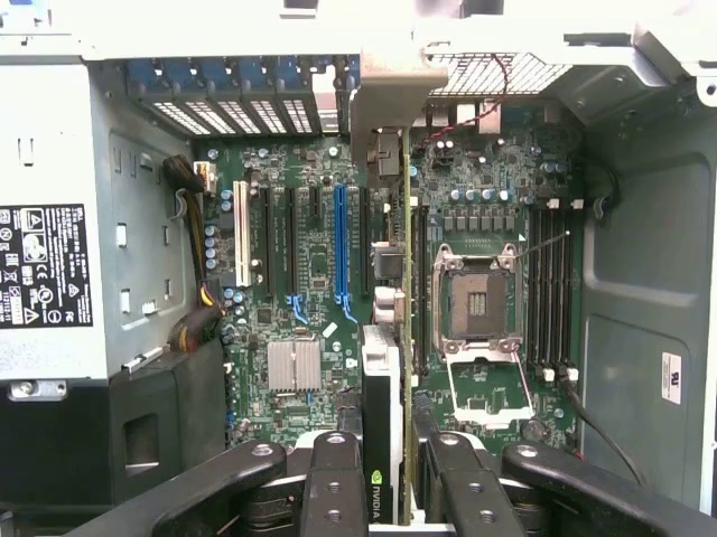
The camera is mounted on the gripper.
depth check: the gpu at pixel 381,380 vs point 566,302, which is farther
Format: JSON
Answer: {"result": "point 566,302"}
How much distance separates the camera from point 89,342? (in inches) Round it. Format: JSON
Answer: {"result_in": 9}
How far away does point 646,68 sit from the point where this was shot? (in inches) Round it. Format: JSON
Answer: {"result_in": 9}
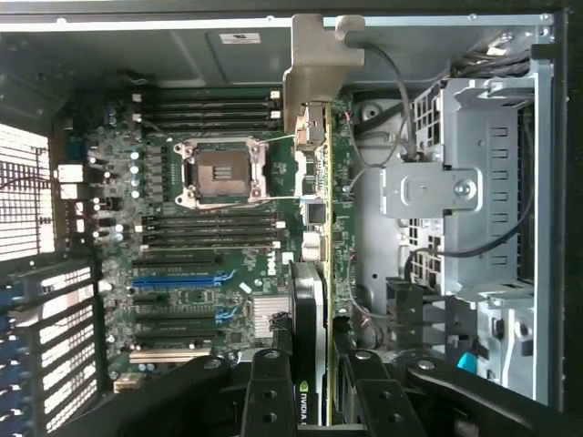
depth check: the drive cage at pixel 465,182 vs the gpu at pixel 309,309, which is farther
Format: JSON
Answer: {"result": "drive cage"}
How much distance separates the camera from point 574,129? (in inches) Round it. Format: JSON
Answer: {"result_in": 10}
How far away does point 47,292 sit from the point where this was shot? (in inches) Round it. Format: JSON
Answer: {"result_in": 12}
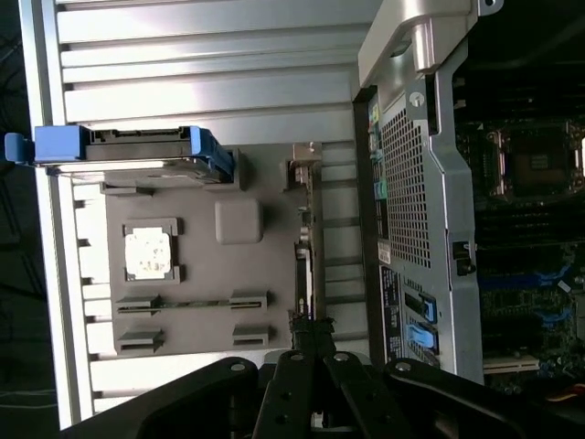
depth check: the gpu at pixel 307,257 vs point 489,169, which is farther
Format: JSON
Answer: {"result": "point 489,169"}
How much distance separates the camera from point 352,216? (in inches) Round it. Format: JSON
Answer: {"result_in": 15}
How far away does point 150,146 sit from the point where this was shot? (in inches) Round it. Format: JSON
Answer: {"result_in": 8}
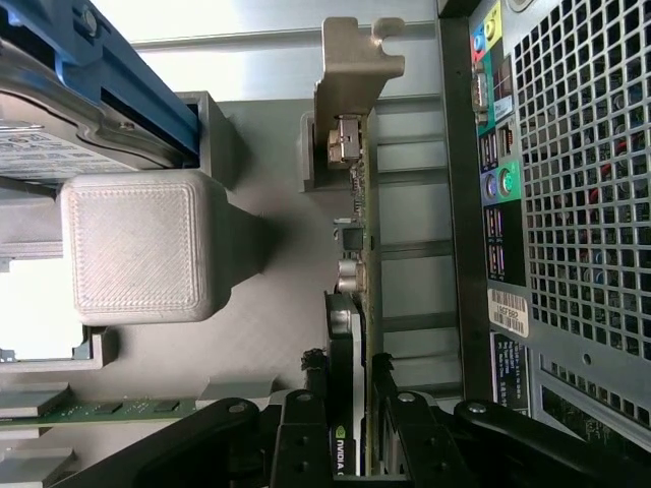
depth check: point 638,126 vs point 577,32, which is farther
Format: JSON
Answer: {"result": "point 577,32"}
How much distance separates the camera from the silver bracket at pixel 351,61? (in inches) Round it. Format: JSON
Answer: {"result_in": 4}
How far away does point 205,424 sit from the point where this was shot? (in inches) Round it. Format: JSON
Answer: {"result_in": 4}
